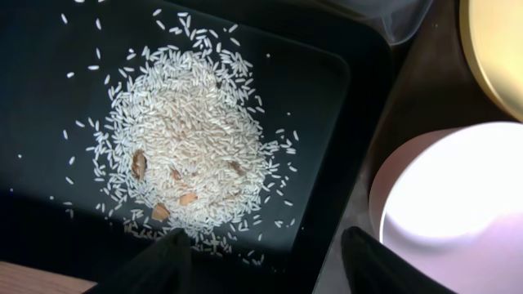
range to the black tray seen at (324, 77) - 0.18 m
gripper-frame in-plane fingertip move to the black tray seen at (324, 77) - Right by 0.04 m, up by 0.04 m
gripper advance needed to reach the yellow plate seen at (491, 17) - 0.12 m
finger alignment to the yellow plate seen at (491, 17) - Right by 0.15 m, up by 0.07 m
